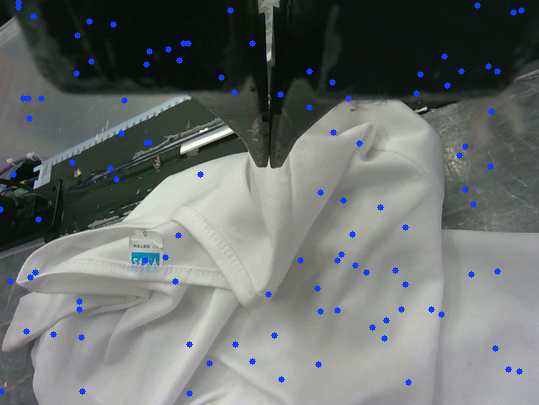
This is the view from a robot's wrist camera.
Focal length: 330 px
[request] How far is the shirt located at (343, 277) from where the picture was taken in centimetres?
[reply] roughly 21.3 cm
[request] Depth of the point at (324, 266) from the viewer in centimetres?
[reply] roughly 21.9 cm
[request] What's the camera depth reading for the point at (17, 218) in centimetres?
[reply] roughly 42.1 cm
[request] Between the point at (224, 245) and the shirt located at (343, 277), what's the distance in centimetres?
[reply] roughly 8.1 cm
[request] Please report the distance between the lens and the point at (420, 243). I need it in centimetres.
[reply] roughly 19.8 cm
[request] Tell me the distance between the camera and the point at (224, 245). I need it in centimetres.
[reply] roughly 22.1 cm
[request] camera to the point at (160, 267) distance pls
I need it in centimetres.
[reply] roughly 24.1 cm
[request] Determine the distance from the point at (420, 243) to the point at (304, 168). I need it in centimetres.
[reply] roughly 8.4 cm
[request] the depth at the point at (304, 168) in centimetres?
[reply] roughly 20.2 cm
